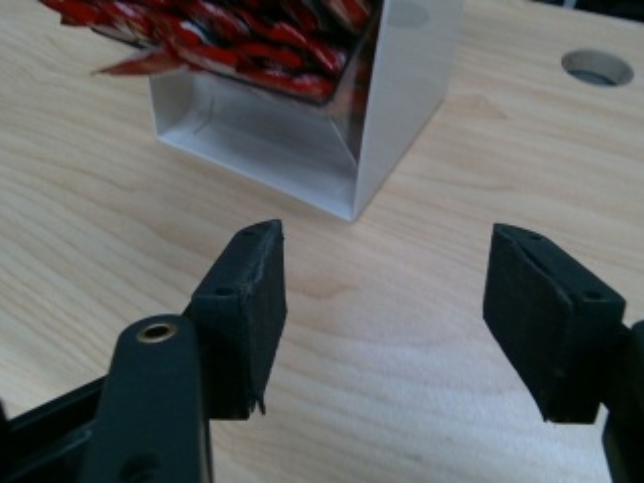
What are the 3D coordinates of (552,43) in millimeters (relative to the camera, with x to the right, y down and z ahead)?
(177, -152, 323)

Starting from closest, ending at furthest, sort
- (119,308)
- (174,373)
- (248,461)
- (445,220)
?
1. (174,373)
2. (248,461)
3. (119,308)
4. (445,220)

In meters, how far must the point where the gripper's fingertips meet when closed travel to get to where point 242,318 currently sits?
0.048

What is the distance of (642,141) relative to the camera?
0.822 feet

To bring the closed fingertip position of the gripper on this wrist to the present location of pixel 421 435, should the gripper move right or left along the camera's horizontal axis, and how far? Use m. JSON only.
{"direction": "right", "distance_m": 0.021}

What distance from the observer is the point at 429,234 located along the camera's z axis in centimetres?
21.6

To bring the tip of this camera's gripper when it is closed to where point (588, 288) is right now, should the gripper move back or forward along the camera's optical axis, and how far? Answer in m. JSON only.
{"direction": "back", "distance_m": 0.040}

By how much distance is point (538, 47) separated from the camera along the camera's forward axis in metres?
0.320

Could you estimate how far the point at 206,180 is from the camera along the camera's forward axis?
9.75 inches

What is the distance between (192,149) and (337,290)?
5.07 inches

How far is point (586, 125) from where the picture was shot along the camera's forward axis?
0.261 metres

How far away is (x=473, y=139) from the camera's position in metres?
0.258

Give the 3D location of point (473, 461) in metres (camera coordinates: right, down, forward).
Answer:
(0.054, 0.079, 0.152)

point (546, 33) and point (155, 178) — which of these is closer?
point (155, 178)

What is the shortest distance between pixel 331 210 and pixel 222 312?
15.8cm

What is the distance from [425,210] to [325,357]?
9.5 centimetres

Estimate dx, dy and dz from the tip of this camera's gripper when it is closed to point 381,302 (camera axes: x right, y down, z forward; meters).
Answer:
(0.011, 0.021, 0.082)

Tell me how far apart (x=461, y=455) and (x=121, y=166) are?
0.230 metres

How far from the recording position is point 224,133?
0.269 m

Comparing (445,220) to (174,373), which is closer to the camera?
(174,373)

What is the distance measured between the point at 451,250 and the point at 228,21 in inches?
5.40

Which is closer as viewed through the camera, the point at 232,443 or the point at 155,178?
the point at 232,443

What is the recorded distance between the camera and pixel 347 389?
0.172 m

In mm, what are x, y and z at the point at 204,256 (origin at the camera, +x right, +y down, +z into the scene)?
(-56, 7, 215)

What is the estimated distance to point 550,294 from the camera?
75 millimetres

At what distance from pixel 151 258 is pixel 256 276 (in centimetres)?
15.3

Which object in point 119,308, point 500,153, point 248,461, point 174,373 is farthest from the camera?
point 500,153
